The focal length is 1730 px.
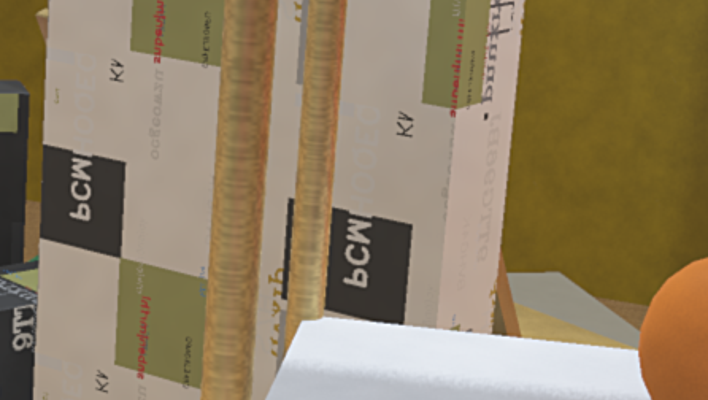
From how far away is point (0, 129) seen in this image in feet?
3.228

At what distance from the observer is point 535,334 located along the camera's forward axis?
112.8 centimetres

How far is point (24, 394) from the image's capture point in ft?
3.044

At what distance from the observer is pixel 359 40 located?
0.687 meters

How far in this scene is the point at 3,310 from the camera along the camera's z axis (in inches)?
35.64

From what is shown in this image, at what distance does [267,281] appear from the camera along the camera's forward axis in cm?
73.0

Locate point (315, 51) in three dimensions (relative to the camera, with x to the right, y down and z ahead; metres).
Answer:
(-0.013, -0.048, 0.562)

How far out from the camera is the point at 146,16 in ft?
2.421

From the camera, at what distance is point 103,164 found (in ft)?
2.503

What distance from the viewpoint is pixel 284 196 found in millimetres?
718
